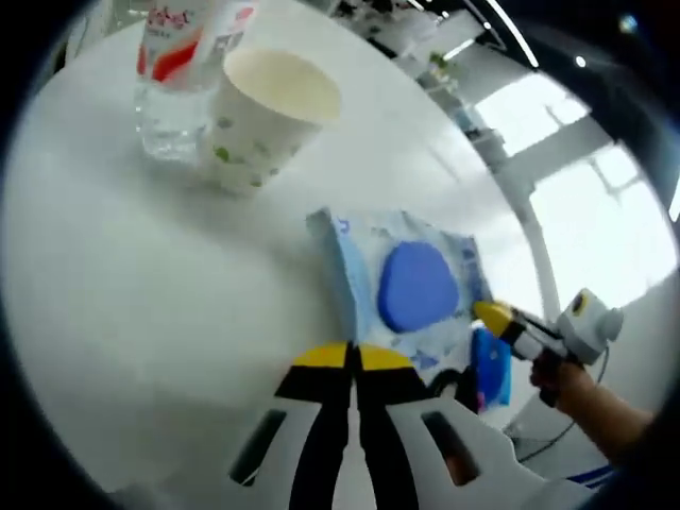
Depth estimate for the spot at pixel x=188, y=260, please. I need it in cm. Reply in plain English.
The spot at pixel x=188, y=260 has a depth from the camera of 10.6 centimetres.
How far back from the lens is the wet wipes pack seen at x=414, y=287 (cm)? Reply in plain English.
The estimated depth of the wet wipes pack seen at x=414, y=287 from the camera is 18.6 centimetres.
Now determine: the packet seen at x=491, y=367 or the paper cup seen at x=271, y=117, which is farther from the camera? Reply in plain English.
Between the packet seen at x=491, y=367 and the paper cup seen at x=271, y=117, the one lying at greater depth is the packet.
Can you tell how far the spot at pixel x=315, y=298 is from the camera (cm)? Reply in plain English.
The range from the camera to the spot at pixel x=315, y=298 is 15.2 centimetres.
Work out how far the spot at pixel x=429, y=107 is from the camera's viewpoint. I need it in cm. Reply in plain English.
The z-distance from the camera to the spot at pixel x=429, y=107 is 64.8 centimetres.
